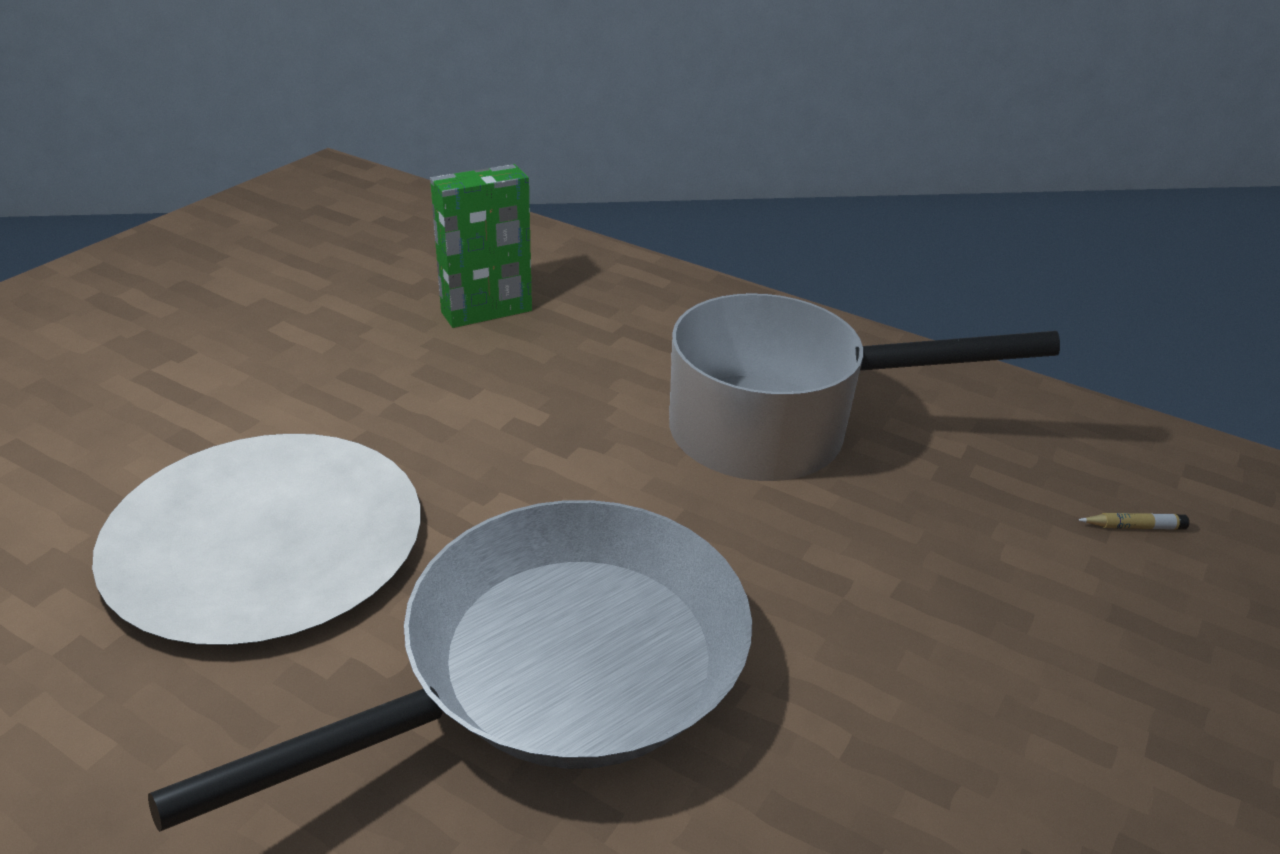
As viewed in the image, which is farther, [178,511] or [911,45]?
[911,45]

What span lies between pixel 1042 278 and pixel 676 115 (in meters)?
1.135

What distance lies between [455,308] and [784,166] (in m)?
2.307

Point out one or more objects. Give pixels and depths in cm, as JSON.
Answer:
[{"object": "pan", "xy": [538, 649], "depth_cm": 75.7}, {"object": "plate", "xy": [256, 539], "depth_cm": 83.7}]

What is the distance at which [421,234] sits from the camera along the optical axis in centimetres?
129.0

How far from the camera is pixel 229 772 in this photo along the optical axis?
0.592 meters

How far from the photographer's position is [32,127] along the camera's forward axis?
2.827 meters

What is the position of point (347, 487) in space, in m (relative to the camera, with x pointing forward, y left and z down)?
(0.888, 0.247, 0.051)

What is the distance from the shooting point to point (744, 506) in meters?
0.901

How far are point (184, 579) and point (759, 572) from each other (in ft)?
1.451

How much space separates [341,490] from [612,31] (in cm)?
232.4

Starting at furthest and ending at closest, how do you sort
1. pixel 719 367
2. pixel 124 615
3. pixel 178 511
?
pixel 719 367, pixel 178 511, pixel 124 615

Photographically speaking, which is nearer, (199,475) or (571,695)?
(571,695)

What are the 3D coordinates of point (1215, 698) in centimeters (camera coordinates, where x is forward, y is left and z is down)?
(75.2, -41.1, 19.4)

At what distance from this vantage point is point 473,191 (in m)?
1.039

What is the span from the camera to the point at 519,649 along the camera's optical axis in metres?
0.757

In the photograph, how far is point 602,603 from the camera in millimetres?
797

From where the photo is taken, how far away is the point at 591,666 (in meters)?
0.747
